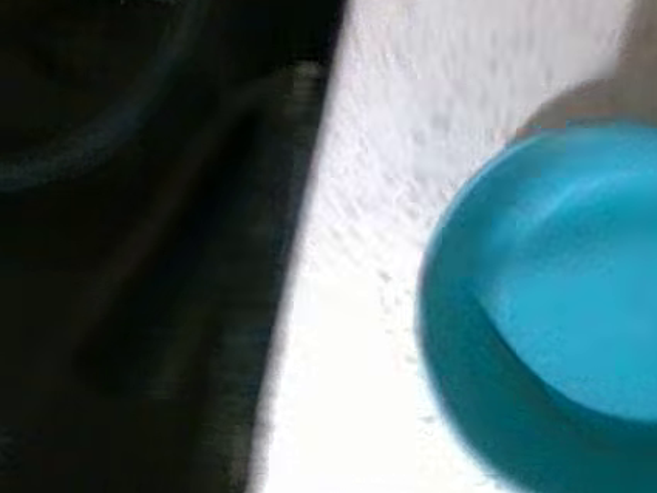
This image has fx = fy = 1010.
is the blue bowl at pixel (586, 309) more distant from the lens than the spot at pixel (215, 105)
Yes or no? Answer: No.
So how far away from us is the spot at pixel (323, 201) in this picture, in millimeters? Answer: About 384 millimeters from the camera.
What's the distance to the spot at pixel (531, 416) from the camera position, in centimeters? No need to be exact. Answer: Looks like 33 centimeters.
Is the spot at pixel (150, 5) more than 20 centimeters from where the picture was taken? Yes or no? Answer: Yes.
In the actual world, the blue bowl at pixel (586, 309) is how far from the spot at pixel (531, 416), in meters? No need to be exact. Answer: About 0.04 meters, straight-line.
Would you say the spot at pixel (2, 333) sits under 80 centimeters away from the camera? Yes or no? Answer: Yes.
